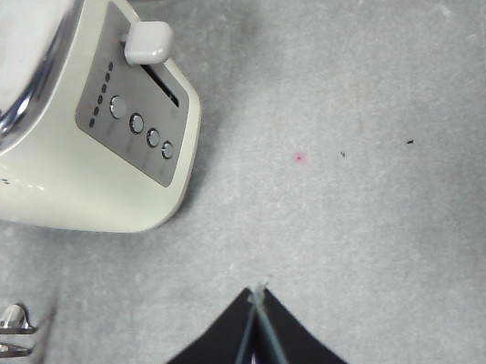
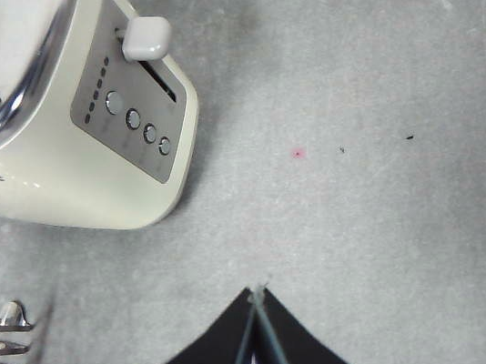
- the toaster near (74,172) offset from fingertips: 110mm to the left / 9mm up / 120mm forward
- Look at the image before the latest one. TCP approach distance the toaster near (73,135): 111mm
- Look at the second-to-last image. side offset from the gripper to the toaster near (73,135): 103mm to the left
